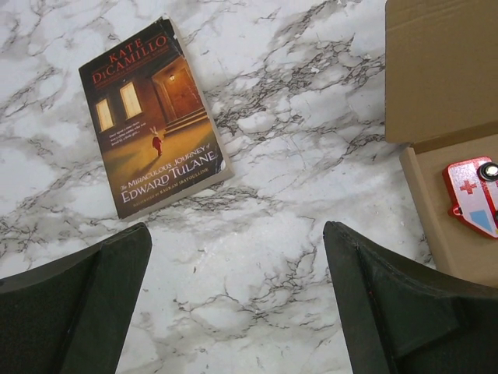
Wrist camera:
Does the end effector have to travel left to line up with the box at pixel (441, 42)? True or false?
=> False
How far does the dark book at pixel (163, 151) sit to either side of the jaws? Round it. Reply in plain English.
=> Centering the tool tip on the dark book calls for a sideways translation of 8 centimetres left.
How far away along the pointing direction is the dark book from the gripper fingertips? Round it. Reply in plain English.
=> Looking down the gripper's axis, the fingertips are behind the dark book by 15 centimetres.
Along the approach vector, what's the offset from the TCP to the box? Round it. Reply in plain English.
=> The fingertips would come level with the box after a forward move of 13 centimetres.
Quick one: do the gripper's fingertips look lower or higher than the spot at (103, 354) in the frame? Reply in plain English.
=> In the frame, the gripper's fingertips appear higher than the spot at (103, 354).
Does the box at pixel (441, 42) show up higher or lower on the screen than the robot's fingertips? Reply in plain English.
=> The box at pixel (441, 42) is higher in the photo.
